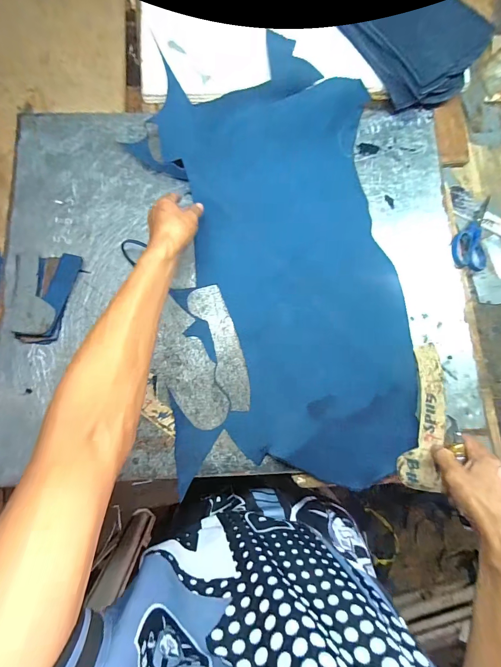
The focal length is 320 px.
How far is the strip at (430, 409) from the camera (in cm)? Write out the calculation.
Endpoints: (428, 344), (420, 491)
True size ≈ 21.6 cm
Apparent size = √((428 - 420)² + (491 - 344)²) = 147 px
Depth = focal length · true size / apparent size = 320 · 21.6 / 147 = 47.0 cm
